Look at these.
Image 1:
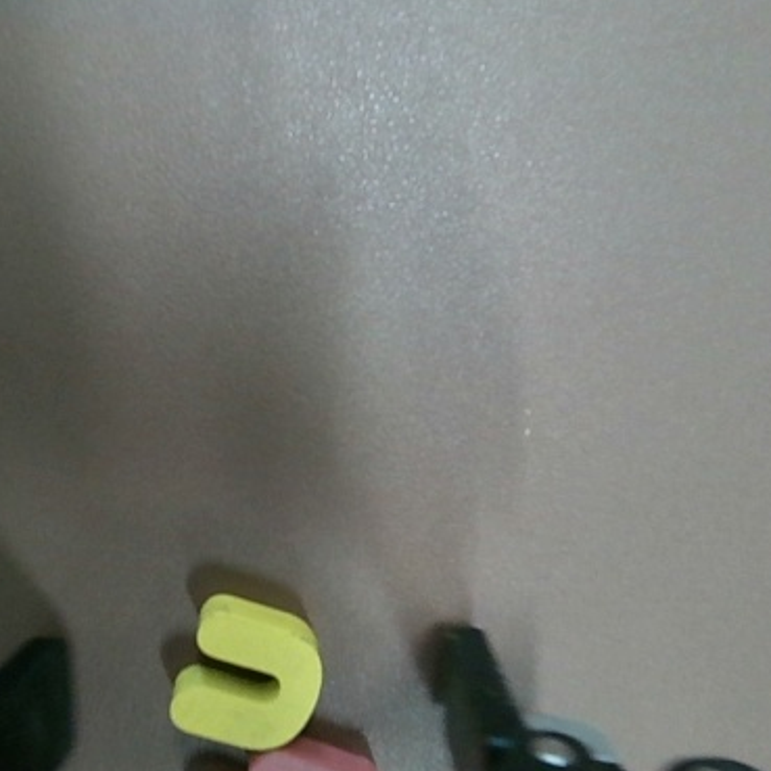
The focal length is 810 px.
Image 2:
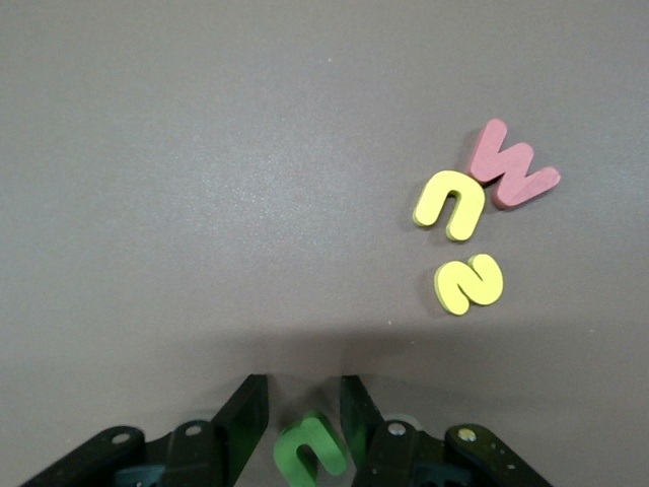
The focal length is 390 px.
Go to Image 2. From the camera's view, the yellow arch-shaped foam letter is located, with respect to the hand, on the right.
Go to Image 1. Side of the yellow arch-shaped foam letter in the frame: left.
